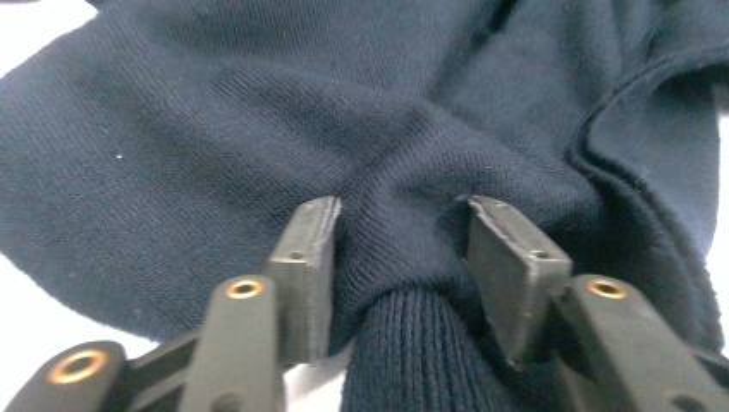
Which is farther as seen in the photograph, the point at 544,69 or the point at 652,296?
the point at 544,69

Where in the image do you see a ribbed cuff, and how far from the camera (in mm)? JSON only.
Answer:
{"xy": [404, 361], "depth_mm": 81}

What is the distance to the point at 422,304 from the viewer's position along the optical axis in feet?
0.293

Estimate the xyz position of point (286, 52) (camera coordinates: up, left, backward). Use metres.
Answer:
(0.058, 0.030, -0.141)

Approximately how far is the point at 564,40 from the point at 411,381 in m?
0.187

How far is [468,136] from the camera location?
0.124 metres

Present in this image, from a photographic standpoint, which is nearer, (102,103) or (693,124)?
(102,103)

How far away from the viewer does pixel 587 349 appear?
61 millimetres

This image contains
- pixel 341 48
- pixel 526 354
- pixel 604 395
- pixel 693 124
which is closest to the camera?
pixel 604 395

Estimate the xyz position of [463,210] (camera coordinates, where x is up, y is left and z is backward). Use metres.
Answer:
(-0.001, -0.029, -0.111)

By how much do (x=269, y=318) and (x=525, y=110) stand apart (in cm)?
14.8

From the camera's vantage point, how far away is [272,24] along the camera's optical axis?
0.144 meters

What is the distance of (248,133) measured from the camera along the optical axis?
121 millimetres

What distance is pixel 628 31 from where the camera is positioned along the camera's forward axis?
0.192 meters

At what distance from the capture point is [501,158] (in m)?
0.122

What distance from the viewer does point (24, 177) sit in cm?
10.4

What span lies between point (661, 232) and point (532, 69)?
106 millimetres

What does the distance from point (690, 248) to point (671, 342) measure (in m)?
0.066
